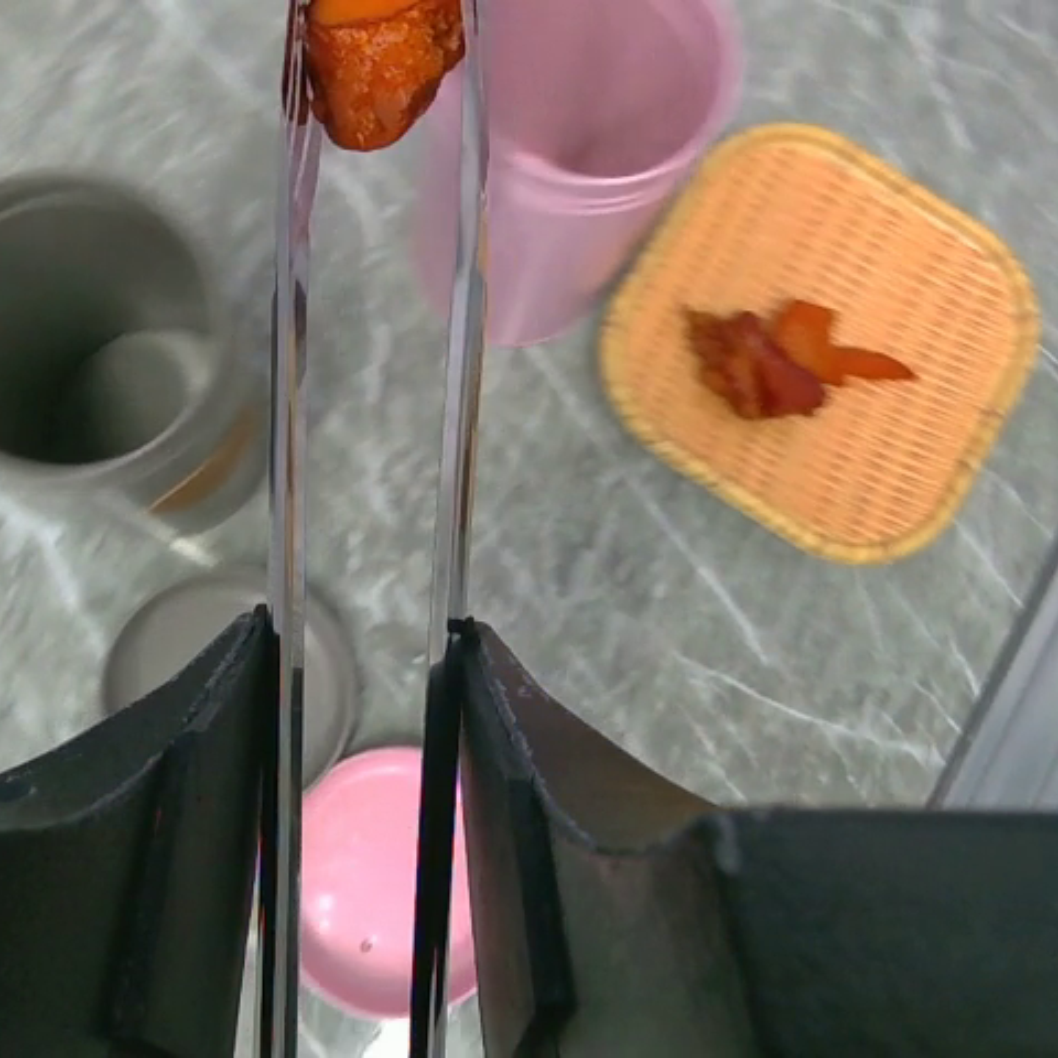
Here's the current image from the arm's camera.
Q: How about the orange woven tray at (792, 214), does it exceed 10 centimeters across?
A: yes
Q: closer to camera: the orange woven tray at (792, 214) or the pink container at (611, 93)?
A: the pink container
